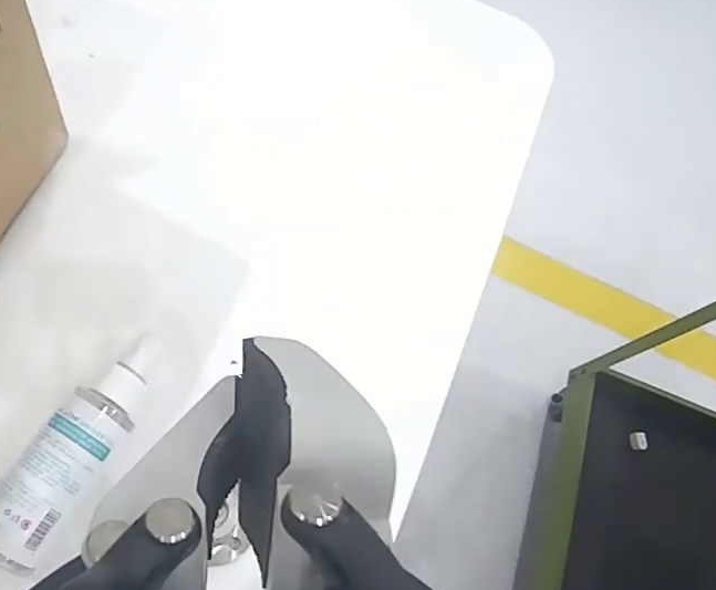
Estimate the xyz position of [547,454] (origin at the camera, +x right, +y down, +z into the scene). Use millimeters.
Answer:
(354, 302, 1049)

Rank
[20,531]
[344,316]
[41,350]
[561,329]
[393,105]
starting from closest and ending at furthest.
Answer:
1. [20,531]
2. [41,350]
3. [344,316]
4. [393,105]
5. [561,329]

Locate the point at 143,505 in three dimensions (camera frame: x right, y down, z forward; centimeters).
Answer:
(-3.6, 3.5, 8.1)

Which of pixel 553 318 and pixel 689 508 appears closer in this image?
pixel 689 508

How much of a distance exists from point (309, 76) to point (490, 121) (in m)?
0.143

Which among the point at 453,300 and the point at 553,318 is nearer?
the point at 453,300

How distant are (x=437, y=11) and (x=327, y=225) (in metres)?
0.235

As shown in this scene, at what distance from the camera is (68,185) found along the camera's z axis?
33.4 cm

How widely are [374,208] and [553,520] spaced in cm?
72.4

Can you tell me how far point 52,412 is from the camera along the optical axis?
0.270m

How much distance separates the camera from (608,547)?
0.882 metres

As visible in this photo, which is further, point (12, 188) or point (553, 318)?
point (553, 318)

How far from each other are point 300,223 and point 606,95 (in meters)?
1.421

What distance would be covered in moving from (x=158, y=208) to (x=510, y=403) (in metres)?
0.893

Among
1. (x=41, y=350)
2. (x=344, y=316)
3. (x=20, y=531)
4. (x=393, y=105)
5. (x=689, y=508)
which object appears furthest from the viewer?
(x=689, y=508)

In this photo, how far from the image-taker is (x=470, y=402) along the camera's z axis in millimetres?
1056

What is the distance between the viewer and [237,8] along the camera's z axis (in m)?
0.437

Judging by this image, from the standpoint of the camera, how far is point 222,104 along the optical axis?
15.49 inches

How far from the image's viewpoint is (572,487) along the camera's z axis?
0.895 metres

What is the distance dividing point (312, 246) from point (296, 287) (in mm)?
33

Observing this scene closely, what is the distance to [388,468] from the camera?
94 mm

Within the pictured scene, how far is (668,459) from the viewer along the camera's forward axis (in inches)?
38.85

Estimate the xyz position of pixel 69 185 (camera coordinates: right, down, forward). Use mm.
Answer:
(-191, -75, 334)
